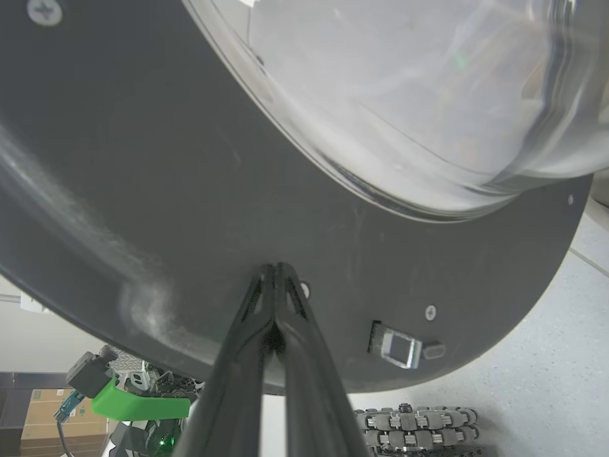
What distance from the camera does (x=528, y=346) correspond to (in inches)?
18.82

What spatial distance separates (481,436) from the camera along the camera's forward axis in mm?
475

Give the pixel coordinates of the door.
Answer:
(125,191)

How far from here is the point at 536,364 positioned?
0.463 meters

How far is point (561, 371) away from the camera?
1.449 ft

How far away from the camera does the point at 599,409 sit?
401 mm

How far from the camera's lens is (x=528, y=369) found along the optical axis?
18.38 inches

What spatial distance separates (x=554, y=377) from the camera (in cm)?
44.4

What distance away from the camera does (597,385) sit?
41.1 cm
